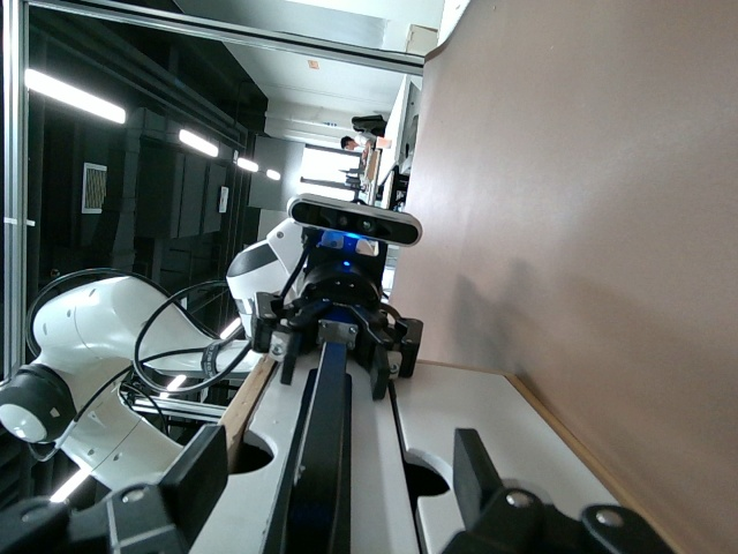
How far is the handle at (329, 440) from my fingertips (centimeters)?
0.6
